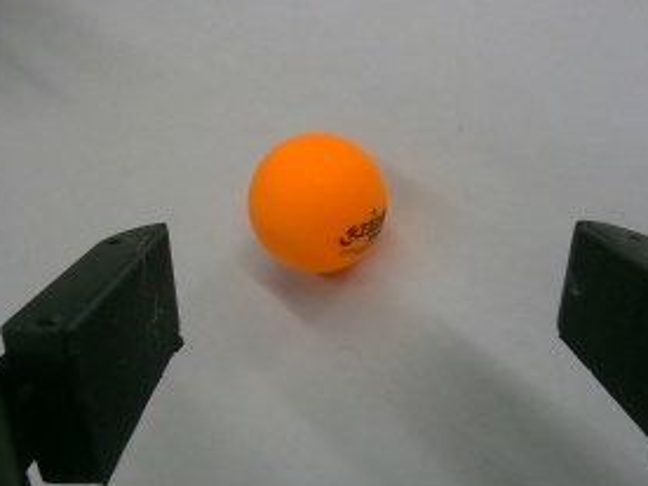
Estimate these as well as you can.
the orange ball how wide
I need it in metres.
0.037 metres
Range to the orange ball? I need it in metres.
0.130 metres
